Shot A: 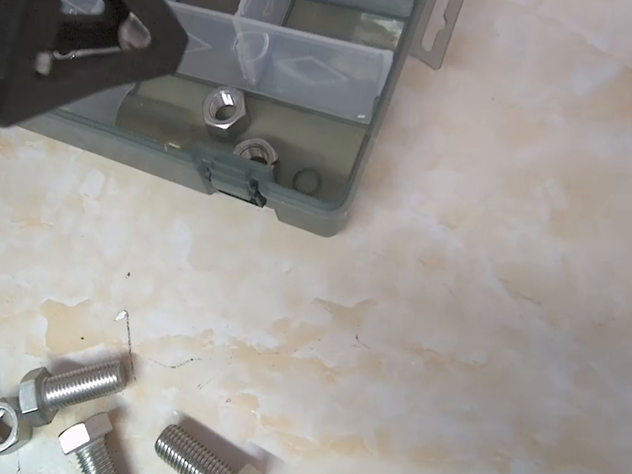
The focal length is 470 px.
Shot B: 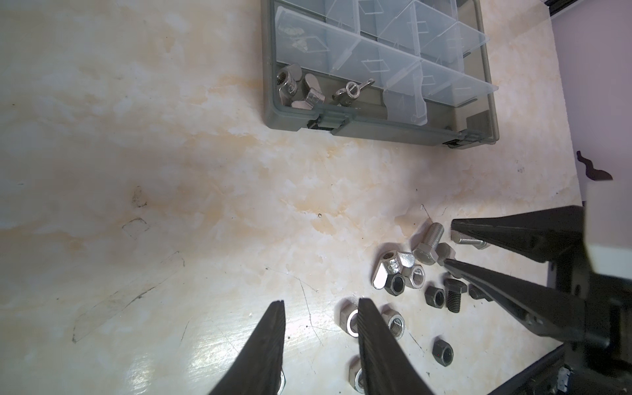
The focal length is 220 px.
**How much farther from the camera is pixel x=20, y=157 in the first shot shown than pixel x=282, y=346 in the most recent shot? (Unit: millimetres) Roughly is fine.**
175 mm.

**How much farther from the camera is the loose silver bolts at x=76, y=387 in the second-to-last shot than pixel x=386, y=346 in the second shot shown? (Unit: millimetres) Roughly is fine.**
142 mm.

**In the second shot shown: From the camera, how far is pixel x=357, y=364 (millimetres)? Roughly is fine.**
213 mm.

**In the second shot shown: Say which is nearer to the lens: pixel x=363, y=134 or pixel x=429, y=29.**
Pixel x=363, y=134.

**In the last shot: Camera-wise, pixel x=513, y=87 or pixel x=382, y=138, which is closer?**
Pixel x=382, y=138.

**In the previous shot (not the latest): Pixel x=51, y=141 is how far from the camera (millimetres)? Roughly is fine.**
267 mm.

